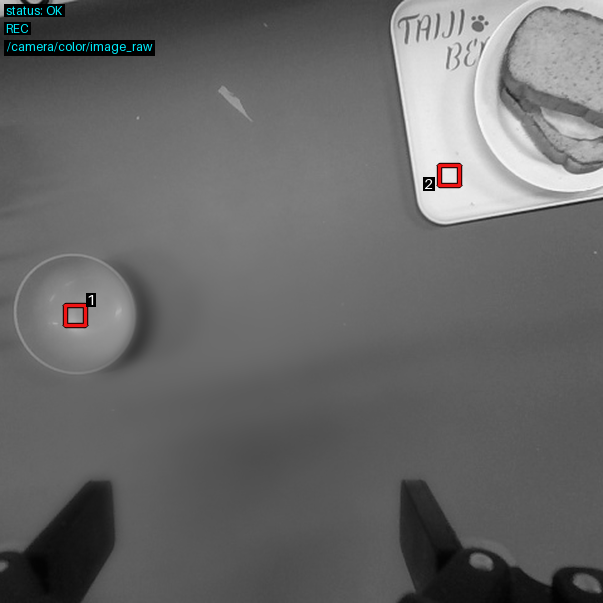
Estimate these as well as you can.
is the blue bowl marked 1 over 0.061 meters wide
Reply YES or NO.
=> YES.
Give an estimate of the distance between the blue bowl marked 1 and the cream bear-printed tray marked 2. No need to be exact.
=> 0.48 meters.
